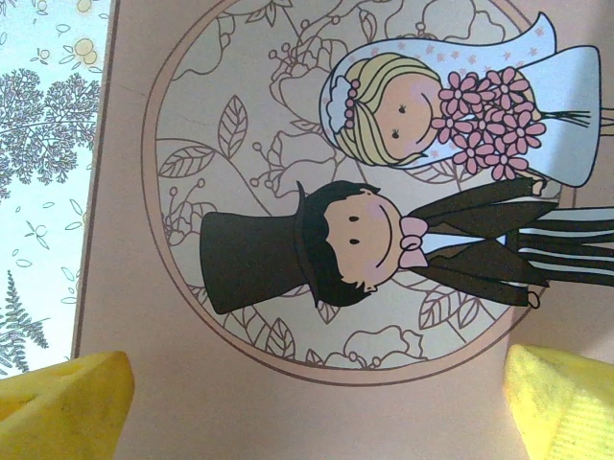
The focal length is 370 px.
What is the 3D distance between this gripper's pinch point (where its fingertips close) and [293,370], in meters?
0.019

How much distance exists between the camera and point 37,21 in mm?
212

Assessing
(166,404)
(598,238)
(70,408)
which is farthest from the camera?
(166,404)

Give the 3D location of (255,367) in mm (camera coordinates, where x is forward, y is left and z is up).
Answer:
(112, 16, -41)

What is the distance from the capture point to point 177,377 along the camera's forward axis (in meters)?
0.114

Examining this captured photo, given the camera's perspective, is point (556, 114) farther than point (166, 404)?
No

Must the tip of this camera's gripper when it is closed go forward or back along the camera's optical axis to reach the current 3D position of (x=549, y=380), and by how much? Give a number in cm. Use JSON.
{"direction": "back", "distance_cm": 1.7}

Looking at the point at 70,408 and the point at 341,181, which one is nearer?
the point at 70,408

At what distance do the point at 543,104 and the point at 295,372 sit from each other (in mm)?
98

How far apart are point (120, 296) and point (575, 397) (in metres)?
0.119

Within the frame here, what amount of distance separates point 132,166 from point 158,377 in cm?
6.5

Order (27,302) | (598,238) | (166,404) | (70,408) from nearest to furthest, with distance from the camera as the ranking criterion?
(70,408) < (598,238) < (166,404) < (27,302)

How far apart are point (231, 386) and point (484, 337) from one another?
75 millimetres

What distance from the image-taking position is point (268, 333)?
0.110 meters

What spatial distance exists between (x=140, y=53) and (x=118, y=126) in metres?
0.023

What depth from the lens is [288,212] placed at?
0.106m

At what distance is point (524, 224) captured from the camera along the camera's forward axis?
97mm

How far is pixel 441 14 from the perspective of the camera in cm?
9.5

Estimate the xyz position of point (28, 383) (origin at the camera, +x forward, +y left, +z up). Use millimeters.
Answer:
(75, 57, -31)

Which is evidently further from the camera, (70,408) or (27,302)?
(27,302)

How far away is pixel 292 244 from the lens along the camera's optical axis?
107 mm

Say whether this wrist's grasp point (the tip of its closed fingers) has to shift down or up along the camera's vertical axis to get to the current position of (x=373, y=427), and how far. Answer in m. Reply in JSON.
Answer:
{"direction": "down", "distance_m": 0.023}

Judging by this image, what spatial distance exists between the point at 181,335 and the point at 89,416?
0.119 feet

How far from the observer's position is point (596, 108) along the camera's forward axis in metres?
0.090

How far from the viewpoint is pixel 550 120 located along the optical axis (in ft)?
0.303

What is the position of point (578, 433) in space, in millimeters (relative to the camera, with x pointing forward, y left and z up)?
(69, -50, -38)

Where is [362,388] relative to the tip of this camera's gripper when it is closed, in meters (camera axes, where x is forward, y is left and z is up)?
(0.014, -0.013, -0.011)
